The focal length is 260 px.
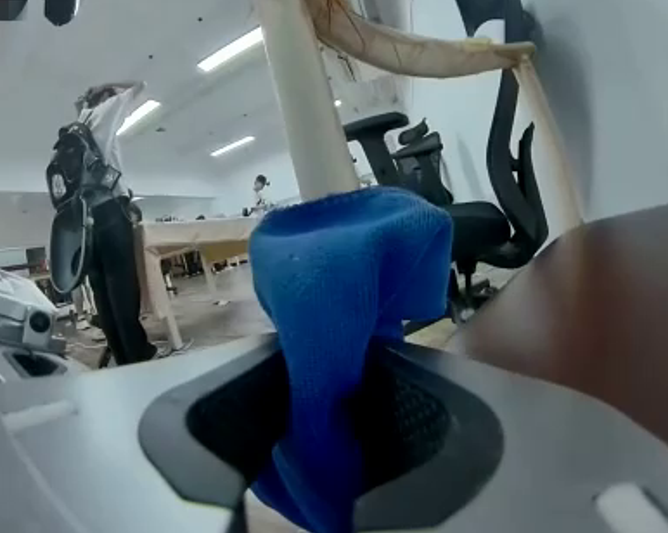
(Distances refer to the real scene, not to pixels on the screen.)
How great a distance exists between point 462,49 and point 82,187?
1.543 m

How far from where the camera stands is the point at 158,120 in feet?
13.110

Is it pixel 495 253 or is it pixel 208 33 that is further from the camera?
pixel 208 33

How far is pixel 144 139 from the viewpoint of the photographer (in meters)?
4.226

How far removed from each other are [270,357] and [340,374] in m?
0.023

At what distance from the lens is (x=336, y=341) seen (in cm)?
8.4

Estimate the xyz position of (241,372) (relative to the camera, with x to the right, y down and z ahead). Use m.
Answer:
(-0.026, 0.031, 0.074)

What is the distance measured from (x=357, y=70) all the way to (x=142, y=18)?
3.258 metres

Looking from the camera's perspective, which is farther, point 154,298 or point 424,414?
point 154,298

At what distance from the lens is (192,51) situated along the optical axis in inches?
107.64

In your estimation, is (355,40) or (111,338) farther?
(111,338)

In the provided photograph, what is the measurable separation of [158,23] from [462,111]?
3818mm

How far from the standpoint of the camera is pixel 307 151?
111 mm

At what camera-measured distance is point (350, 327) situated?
0.084 metres

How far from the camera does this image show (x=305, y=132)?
0.108 m

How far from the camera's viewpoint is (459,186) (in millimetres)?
2359

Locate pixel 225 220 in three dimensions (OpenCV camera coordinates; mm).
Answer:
(-864, -346, 1973)

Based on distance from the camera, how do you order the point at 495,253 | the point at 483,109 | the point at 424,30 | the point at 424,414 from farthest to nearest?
the point at 424,30
the point at 483,109
the point at 495,253
the point at 424,414

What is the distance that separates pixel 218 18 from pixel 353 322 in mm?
4197

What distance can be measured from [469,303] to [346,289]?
0.823 meters

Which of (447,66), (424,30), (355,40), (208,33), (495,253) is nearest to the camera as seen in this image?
(355,40)

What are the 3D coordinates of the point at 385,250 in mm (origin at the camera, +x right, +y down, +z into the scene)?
(17, -5, 86)

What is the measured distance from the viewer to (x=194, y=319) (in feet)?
7.129
